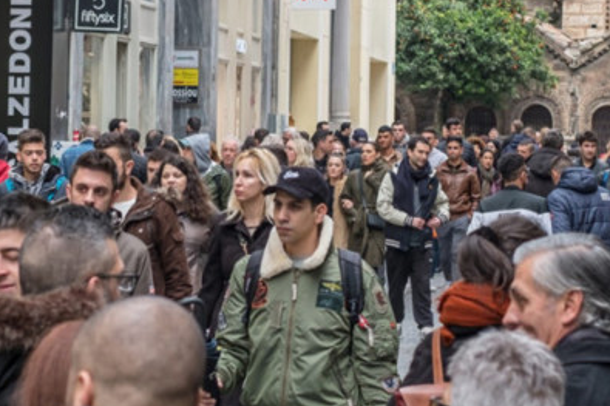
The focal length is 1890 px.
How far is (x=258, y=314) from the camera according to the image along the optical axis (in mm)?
7136

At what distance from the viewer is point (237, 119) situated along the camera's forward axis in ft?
120

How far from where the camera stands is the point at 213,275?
32.3 ft

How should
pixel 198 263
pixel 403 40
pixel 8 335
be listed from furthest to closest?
pixel 403 40 → pixel 198 263 → pixel 8 335

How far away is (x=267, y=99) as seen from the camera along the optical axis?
128 feet

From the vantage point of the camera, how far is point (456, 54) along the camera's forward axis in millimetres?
79621

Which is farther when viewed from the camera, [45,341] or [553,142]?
[553,142]

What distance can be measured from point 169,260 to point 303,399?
2.90 meters

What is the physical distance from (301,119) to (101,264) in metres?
38.8

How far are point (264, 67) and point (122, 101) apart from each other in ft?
34.9

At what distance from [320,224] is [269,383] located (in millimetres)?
668

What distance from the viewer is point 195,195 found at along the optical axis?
11.2m

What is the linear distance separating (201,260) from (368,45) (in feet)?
124

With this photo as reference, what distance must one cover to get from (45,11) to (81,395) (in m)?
19.2

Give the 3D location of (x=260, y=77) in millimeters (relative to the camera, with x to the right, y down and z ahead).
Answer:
(-908, -2535, 38421)

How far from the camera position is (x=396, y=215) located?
55.8 ft

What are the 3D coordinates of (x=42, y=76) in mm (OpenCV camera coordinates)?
(-3064, -1479, 22056)

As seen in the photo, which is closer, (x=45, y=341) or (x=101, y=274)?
(x=45, y=341)

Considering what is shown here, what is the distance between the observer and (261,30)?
38.3 meters

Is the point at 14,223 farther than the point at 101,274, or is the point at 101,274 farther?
the point at 14,223

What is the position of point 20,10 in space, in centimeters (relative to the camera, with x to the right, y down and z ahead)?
(-333, -227, 2217)

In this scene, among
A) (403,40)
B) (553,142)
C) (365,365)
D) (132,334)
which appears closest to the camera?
(132,334)

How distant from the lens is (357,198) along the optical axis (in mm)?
17356
